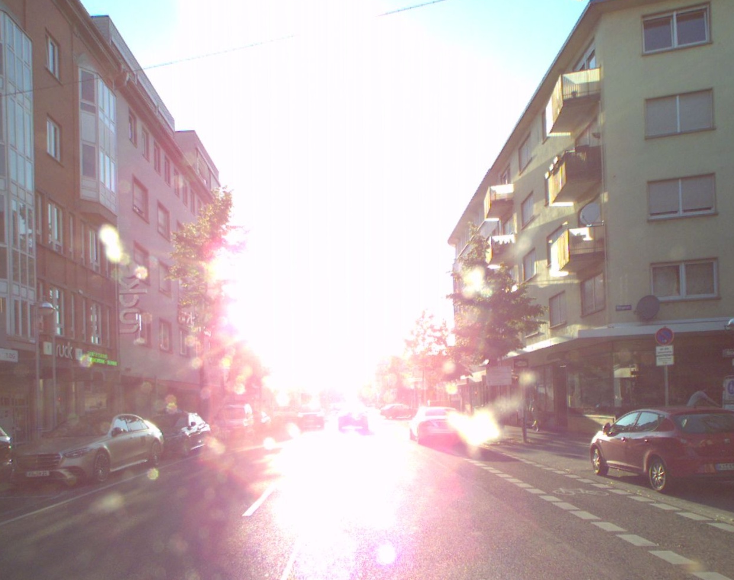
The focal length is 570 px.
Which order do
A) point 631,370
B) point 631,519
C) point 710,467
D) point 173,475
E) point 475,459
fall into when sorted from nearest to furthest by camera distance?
1. point 631,519
2. point 710,467
3. point 173,475
4. point 475,459
5. point 631,370

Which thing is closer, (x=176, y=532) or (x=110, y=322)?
(x=176, y=532)

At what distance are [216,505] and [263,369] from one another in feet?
107

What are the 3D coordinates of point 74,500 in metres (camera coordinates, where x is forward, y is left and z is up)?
(9.18, 5.08, -3.56)

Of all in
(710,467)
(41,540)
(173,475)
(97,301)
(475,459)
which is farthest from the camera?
(97,301)

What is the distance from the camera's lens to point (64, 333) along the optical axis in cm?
1955

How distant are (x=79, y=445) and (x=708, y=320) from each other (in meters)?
21.2

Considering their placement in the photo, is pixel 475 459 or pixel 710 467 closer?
pixel 710 467

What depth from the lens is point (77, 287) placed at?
20.7m

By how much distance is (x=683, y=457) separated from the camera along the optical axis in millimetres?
9239

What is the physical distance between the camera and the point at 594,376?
94.1ft

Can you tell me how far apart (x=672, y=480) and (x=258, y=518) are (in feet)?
22.6

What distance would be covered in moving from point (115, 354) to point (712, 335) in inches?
911

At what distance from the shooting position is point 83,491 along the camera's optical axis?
10.3 meters

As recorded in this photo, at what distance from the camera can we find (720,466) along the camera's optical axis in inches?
356

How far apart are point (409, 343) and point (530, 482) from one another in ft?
114

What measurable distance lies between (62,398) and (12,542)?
46.0ft

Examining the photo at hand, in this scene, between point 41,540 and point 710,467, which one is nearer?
point 41,540

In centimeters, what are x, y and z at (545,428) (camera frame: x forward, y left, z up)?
(2816, -879, -686)

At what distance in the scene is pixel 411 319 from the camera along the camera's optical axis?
151 feet

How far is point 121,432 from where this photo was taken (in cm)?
1285

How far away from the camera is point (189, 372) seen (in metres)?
34.3

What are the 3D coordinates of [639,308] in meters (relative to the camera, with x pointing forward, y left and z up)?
(22.19, -10.07, -0.83)
